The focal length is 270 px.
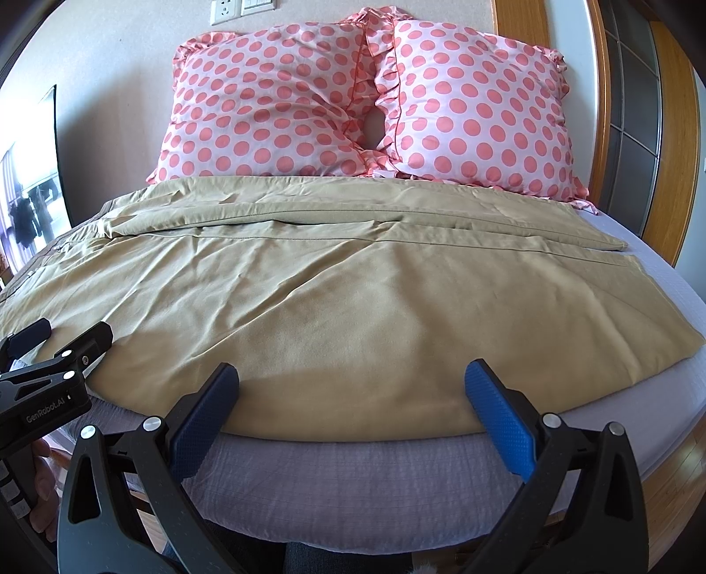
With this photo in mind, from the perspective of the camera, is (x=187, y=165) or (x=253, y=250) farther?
(x=187, y=165)

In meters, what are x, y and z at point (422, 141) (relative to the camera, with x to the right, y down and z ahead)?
(0.117, -0.242, 0.395)

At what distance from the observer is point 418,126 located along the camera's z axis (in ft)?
1.298

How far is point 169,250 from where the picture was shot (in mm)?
220

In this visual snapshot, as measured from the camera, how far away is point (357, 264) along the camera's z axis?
0.195 meters

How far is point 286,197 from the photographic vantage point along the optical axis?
0.973ft

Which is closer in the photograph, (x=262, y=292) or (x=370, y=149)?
(x=262, y=292)

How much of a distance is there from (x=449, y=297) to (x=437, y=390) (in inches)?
2.82

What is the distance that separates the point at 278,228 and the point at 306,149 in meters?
0.245

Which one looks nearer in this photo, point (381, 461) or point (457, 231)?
point (381, 461)

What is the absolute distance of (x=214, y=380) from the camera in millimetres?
90

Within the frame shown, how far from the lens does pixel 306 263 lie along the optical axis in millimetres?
194

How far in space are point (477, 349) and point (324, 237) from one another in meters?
0.153

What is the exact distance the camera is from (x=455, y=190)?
1.128 ft

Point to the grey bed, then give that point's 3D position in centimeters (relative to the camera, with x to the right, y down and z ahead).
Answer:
[353,476], at (0.0, 7.1, 8.4)

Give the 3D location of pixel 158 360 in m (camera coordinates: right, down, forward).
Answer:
(-0.105, 0.040, 0.116)

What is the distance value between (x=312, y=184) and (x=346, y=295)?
0.268m

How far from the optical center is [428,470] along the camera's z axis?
84mm
